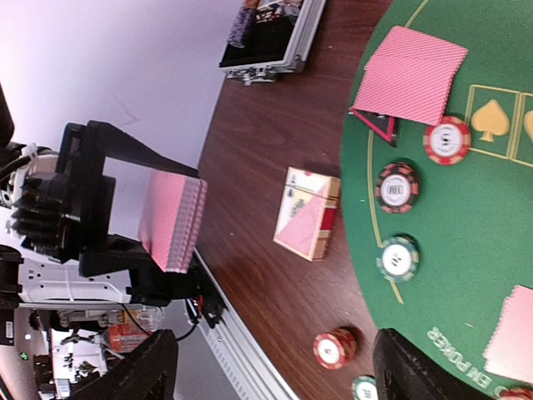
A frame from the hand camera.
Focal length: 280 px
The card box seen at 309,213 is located 212 mm from the end effector's fingertips.
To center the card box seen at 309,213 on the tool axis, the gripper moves 39 mm to the right and 47 mm down.
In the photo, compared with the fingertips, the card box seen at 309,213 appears higher.
